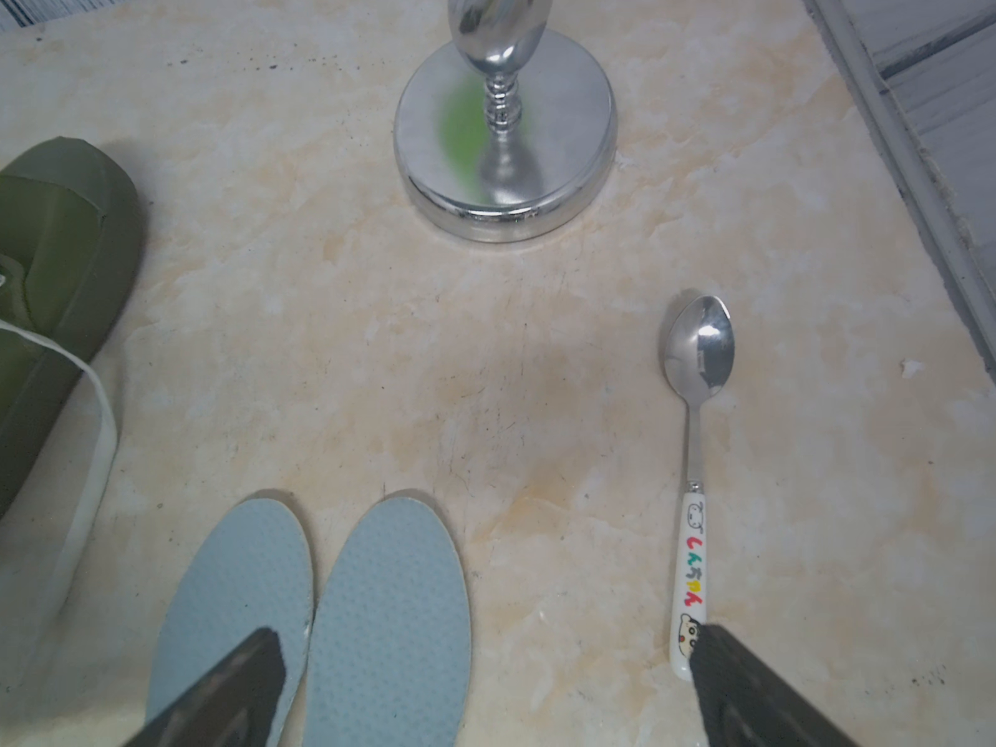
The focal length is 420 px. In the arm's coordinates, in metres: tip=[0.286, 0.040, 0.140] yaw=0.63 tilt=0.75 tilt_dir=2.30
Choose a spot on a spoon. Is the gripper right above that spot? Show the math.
Spoon: at (695, 450)
Going straight down, the gripper lands at: (516, 569)
Offset right in the picture ≈ 0.097 m
Offset up in the picture ≈ 0.057 m
Picture right, in the arm's axes = (cos(yaw), sin(yaw)) = (cos(0.63), sin(0.63)) = (0.808, 0.589)
Picture up, in the arm's axes = (-sin(yaw), cos(yaw)) = (-0.589, 0.808)
Move = offset right · picture right + offset up · picture up = 0.097 · (0.808, 0.589) + 0.057 · (-0.589, 0.808) = (0.045, 0.103) m
Goal = tip + move = (0.286, 0.040) + (0.045, 0.103) = (0.331, 0.143) m
Length of the move = √(0.045² + 0.103²) = 0.112 m
Lined up (within 0.02 m)? 0.112 ≥ 0.02, so no
